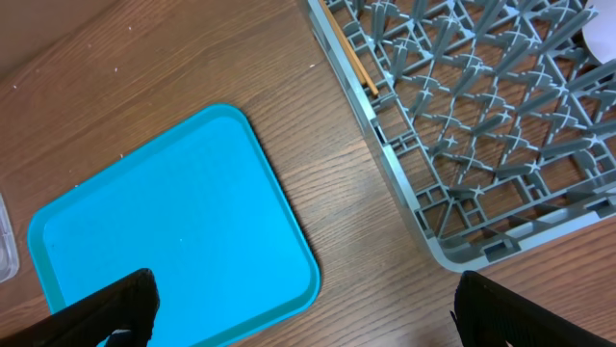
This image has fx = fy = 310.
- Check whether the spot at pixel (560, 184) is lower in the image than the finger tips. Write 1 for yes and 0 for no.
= 0
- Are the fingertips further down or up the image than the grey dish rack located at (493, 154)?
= down
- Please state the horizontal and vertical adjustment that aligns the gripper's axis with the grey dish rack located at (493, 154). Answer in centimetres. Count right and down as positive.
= 22.0, 6.2
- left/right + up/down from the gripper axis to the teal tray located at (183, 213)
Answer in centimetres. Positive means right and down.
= -17.9, 17.2
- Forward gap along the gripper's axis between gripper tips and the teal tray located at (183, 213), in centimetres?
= 31.5
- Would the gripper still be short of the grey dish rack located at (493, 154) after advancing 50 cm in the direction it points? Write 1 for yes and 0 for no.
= 0
